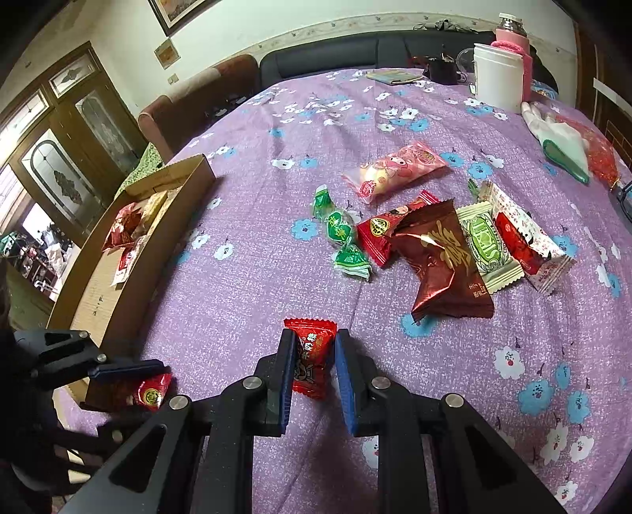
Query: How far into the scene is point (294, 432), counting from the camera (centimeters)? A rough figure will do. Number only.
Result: 11
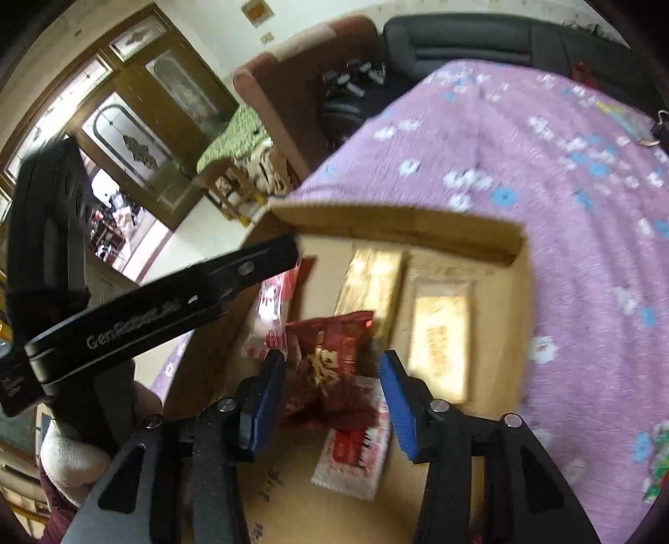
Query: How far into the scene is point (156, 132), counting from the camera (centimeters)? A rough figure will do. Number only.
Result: 188
